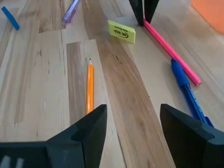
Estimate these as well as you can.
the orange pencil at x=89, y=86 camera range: 0.175 m
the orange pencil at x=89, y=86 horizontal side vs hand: left
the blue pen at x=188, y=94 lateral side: right
